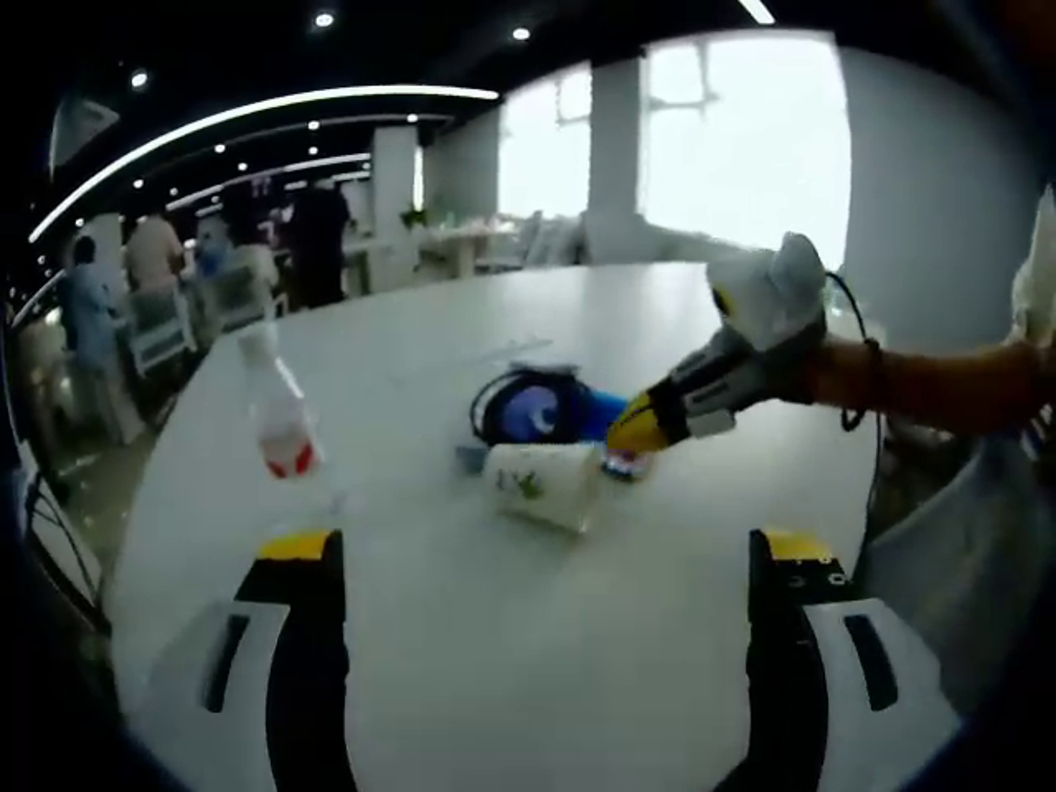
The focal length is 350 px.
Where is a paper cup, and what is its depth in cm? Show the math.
Position in the image: (540, 482)
Opposite edges: (541, 444), (541, 520)
Size in the image = 520 - 444 = 76 px
Real size: about 5.8 cm
Distance from the camera = focal length * real size / size in the image = 350 * 5.8 / 76 = 26.7 cm
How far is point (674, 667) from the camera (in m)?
0.156
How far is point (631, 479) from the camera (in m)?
0.316
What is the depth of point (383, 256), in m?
2.708
